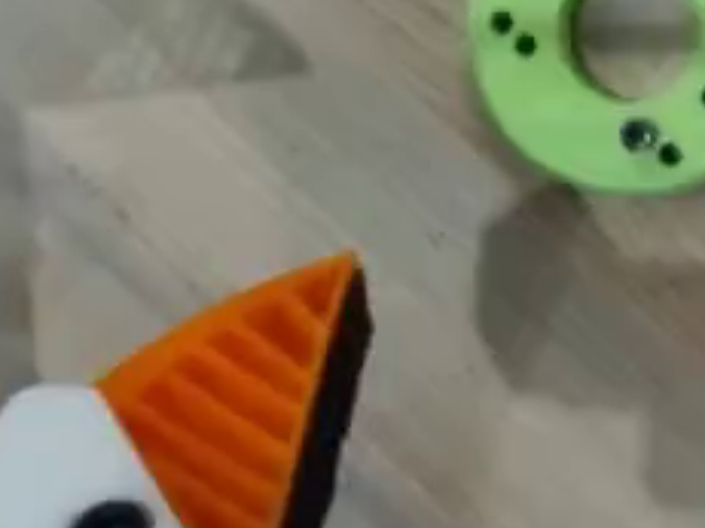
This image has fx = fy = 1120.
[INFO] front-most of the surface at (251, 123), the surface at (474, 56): The surface at (474, 56).
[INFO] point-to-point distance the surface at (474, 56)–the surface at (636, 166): 2.1 inches.
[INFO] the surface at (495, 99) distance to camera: 11.9 inches.
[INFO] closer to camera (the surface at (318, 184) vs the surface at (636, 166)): The surface at (636, 166).
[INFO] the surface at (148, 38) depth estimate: 14.2 inches.
